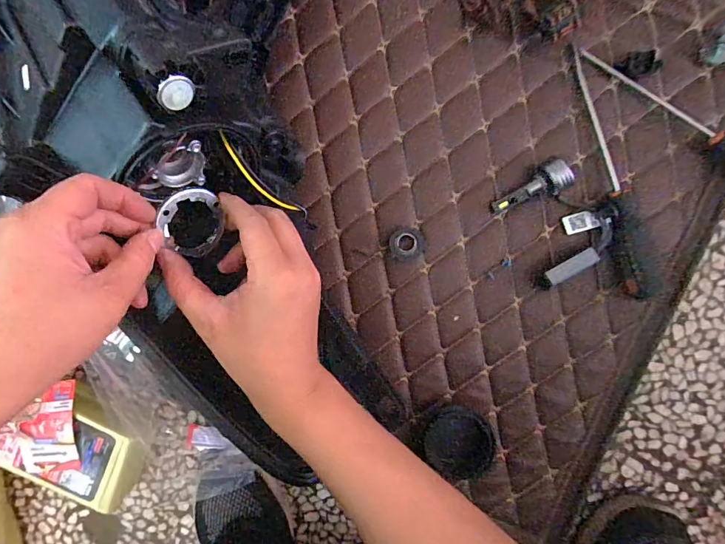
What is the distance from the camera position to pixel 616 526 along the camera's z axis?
0.47 m

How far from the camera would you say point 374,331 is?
452mm

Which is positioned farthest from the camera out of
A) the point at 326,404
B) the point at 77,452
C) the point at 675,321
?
the point at 675,321

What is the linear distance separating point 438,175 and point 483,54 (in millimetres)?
123

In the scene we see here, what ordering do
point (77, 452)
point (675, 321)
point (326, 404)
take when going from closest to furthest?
point (326, 404) → point (77, 452) → point (675, 321)

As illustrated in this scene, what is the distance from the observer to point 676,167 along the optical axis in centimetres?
44.1

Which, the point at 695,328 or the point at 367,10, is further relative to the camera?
the point at 695,328

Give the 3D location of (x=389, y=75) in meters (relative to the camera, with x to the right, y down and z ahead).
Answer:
(0.026, -0.201, 0.433)

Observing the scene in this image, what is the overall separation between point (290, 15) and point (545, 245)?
349 millimetres

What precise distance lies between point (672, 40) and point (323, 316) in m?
0.43

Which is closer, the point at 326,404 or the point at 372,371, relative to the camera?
the point at 326,404

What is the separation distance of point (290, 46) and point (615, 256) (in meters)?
0.39

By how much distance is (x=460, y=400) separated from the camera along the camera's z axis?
1.503ft

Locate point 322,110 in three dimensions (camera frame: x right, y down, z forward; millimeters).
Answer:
(-43, -168, 435)

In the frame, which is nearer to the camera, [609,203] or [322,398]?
[322,398]

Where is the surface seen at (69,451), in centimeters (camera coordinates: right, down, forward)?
(-30.0, 18.3, 40.0)

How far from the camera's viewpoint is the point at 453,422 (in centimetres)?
45.6

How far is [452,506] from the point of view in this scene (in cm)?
27.0

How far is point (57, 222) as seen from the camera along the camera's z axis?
204mm

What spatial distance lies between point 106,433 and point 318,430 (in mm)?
275

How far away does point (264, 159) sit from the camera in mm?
326

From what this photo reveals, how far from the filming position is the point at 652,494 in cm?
47.8

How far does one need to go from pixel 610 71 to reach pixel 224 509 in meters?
0.60
